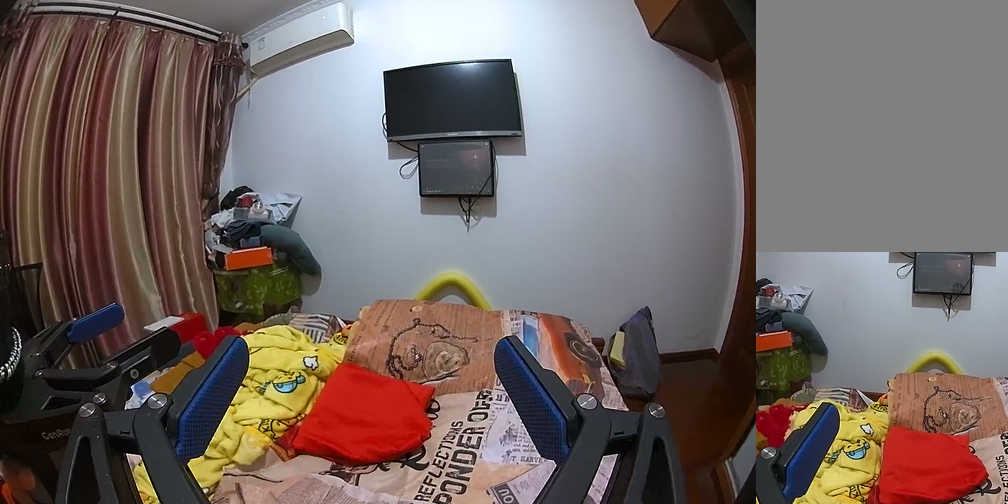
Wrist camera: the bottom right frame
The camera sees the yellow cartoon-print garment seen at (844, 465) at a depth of 48.6 cm.
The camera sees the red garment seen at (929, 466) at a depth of 50.4 cm.
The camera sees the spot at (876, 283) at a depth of 141.7 cm.
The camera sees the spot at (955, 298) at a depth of 133.1 cm.
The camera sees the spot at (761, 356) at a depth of 128.2 cm.
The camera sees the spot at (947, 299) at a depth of 134.4 cm.
